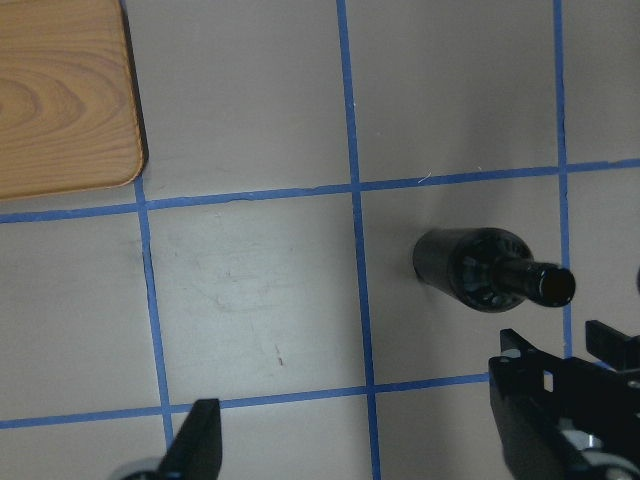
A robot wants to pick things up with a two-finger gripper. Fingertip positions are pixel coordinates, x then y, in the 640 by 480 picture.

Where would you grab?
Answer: [[532, 312], [550, 250]]

